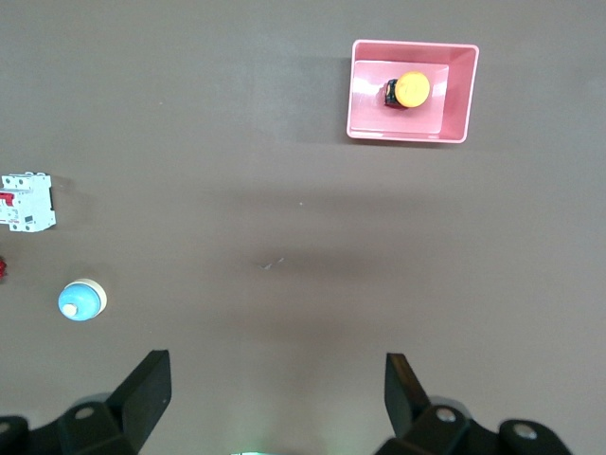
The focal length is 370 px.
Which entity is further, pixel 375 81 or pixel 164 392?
pixel 375 81

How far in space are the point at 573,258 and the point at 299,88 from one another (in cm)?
47.7

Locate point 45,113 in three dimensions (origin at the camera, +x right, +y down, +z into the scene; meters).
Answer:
(-0.359, -0.160, 0.502)

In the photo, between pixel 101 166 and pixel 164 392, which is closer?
pixel 164 392

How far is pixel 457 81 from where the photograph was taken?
45.7 cm

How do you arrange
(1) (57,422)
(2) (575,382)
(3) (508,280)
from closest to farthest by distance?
(1) (57,422) → (3) (508,280) → (2) (575,382)

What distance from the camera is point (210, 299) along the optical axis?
0.572 m

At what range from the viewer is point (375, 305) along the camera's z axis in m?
0.572

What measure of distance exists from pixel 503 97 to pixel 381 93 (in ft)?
0.545

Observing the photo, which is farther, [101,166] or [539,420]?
[539,420]

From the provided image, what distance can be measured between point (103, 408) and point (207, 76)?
1.523ft

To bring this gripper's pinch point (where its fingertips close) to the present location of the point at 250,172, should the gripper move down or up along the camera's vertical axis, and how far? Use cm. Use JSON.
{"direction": "up", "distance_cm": 13.9}

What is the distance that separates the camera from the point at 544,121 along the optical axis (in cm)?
49.9

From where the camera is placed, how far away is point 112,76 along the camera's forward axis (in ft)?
1.606

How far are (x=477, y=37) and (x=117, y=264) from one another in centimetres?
60.2

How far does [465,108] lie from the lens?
43.8 cm

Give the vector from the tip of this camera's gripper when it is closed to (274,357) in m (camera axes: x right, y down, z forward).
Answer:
(-0.040, 0.151, 0.435)

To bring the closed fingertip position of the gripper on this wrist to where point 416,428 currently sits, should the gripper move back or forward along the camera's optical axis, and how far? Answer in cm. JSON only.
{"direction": "back", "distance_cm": 6.4}

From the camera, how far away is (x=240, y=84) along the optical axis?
1.611ft

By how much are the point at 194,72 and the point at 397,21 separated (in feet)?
0.899

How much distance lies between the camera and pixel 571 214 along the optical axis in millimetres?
531

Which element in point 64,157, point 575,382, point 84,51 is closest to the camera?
point 84,51

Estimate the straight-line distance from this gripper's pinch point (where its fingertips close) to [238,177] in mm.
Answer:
392

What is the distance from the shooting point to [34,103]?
1.639 ft

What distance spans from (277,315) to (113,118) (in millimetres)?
373

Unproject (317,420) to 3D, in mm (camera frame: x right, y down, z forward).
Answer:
(21, 331, 630)

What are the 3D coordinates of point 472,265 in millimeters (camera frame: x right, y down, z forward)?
(254, 56, 553)
